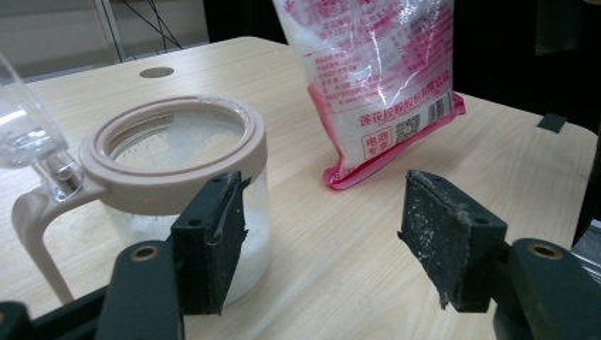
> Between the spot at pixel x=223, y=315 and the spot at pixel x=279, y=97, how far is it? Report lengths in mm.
289
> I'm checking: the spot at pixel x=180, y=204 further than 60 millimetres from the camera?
yes
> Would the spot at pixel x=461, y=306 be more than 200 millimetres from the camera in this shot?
no
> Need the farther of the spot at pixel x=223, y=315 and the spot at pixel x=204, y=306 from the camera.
spot at pixel x=223, y=315
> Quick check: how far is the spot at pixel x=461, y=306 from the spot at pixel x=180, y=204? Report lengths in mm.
96
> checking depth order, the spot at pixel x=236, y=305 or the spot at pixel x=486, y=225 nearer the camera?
spot at pixel x=486, y=225
